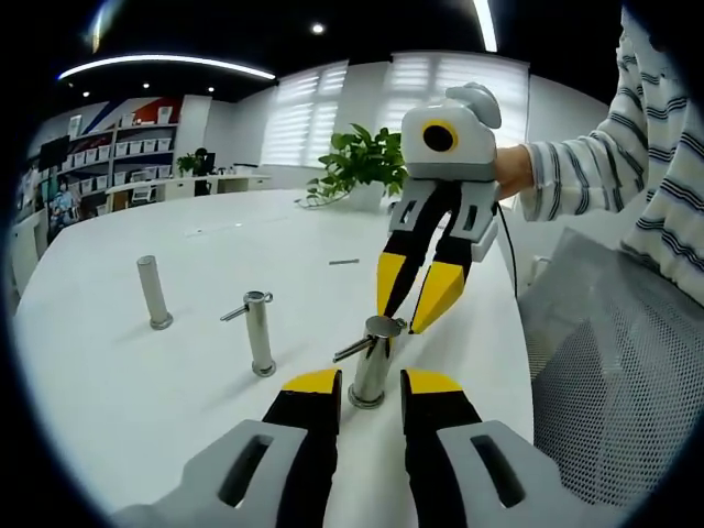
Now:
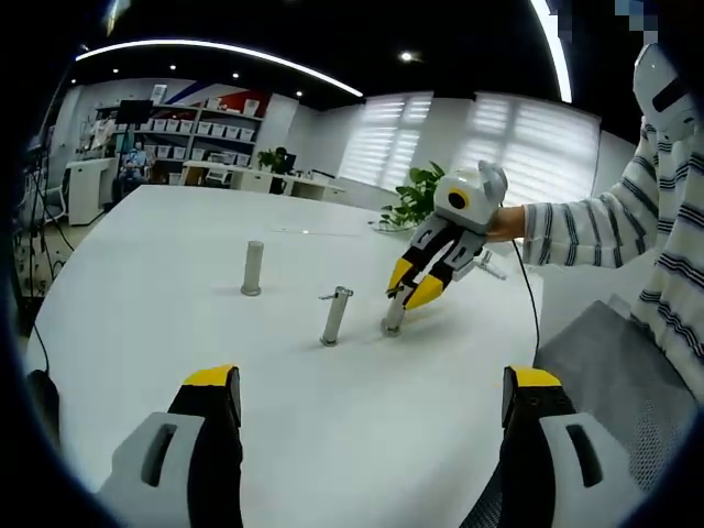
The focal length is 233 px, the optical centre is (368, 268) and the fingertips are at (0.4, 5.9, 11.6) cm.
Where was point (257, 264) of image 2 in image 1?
[155, 286]
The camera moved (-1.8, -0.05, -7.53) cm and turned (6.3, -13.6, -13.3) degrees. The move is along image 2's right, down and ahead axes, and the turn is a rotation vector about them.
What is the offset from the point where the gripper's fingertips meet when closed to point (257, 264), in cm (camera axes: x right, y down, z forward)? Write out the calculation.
Same point in image 1: (155, 286)
Lens distortion: too large to triangulate
Depth ≈ 25.2 cm
Right of the camera ≈ -13.0 cm
Down from the camera ≈ -0.5 cm
Offset = (right, down, depth) - fingertips = (-13.0, -0.5, 25.2) - (0.4, 5.9, 11.6) = (-13.4, -6.4, 13.6) cm
If I closed now, would that point be between the fingertips? no
